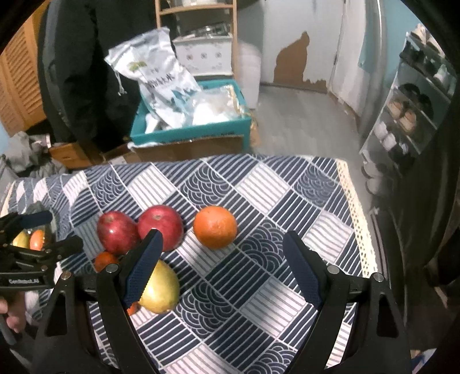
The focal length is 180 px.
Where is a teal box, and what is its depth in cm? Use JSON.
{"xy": [240, 126], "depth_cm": 47.2}
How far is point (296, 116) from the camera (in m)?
1.103
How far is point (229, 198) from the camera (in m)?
0.307
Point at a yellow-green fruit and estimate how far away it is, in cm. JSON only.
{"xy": [160, 296], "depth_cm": 17.5}
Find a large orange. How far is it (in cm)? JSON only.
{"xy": [214, 225], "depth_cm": 23.6}
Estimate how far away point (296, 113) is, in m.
1.129
